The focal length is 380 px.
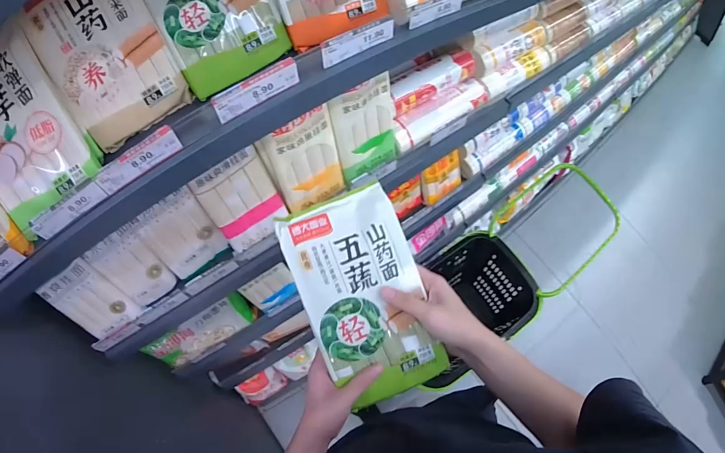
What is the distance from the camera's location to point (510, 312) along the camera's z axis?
1.423 meters

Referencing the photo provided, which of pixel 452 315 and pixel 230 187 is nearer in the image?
pixel 452 315

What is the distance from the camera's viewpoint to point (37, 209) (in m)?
0.317

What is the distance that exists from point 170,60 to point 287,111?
158 mm

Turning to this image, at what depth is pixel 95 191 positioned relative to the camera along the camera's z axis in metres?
0.341

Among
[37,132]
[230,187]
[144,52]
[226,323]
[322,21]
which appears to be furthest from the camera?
[226,323]

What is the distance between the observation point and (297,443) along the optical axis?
0.398m

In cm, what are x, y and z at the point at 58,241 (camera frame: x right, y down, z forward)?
(-35.6, 2.2, 34.7)

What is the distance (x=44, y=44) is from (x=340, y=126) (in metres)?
0.441

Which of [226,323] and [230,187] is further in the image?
[226,323]

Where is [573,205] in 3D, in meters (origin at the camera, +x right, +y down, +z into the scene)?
(1.017, -0.089, 1.639)

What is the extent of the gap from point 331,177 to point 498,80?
422 millimetres

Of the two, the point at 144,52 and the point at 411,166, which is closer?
the point at 144,52

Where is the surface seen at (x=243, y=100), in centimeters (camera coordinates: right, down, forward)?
(-12.9, -13.8, 39.0)

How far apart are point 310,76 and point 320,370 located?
1.137ft

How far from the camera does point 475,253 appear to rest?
137.1 centimetres

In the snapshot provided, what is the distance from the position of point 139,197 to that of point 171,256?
8.99 inches

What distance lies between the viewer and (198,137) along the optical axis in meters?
0.388

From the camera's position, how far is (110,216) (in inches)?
14.96

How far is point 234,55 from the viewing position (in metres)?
0.411

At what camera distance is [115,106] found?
0.367 metres

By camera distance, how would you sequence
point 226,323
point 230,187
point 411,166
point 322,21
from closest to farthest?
1. point 322,21
2. point 230,187
3. point 411,166
4. point 226,323

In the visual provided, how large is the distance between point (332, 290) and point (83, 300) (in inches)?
17.11
